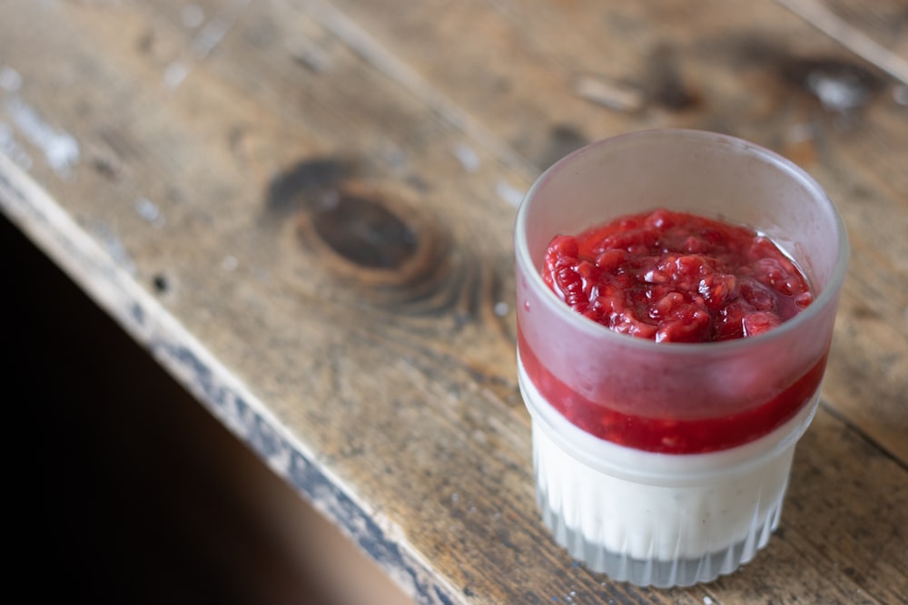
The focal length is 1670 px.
Quick question, how long is the glass rim seen at column 685, row 348?
=> 8cm
Where along the depth axis is the crushed raspberry seen at column 676, row 278, counting from the camera?
=> 41cm
The dessert glass seen at column 671, row 380: how wide?
=> 8cm
Next: overall length of the crushed raspberry seen at column 676, row 278.
=> 7cm
